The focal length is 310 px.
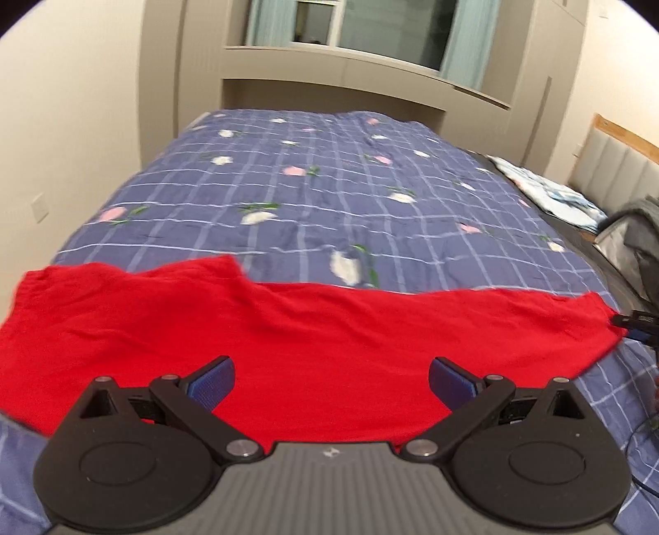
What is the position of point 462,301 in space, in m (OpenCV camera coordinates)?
(0.144, 0.018, 0.319)

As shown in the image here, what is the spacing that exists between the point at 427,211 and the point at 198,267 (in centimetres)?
39.9

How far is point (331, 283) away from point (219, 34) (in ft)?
5.507

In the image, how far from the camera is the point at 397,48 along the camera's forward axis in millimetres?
1836

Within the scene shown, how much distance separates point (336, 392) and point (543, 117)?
2.360 meters

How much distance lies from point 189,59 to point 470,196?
1.617m

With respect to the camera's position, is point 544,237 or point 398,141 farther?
point 398,141

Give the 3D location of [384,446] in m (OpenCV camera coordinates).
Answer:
(0.012, 0.036, 0.061)

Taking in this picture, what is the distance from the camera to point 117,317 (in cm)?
20.5

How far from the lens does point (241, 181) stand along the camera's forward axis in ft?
1.634

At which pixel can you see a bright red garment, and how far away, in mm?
[313, 329], 258 mm

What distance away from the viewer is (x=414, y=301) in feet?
1.012

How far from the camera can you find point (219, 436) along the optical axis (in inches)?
2.47

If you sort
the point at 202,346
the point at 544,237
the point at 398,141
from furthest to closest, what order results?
the point at 398,141, the point at 544,237, the point at 202,346

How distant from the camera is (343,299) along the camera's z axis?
0.281 meters

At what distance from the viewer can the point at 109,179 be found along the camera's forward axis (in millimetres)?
1222

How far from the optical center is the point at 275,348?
9.41 inches

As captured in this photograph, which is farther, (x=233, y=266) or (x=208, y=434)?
(x=233, y=266)
